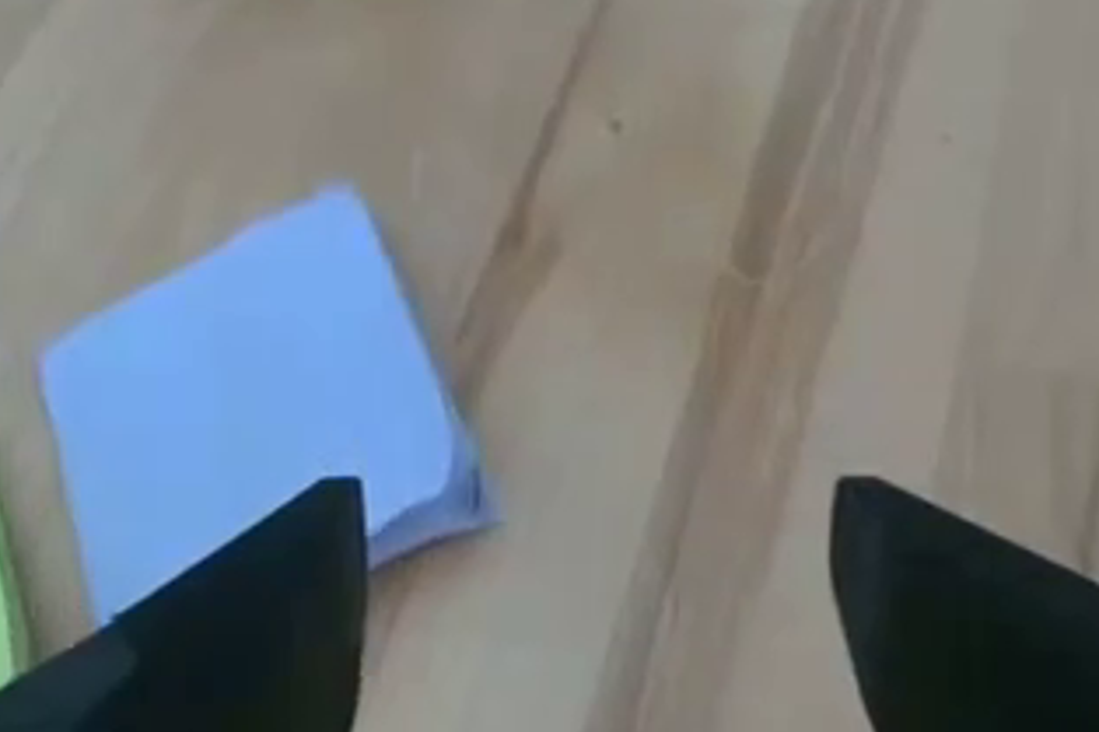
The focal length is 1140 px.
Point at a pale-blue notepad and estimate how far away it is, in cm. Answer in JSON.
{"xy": [253, 401], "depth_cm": 21.4}
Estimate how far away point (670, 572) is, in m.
0.20
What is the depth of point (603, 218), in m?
0.24
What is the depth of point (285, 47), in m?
0.28
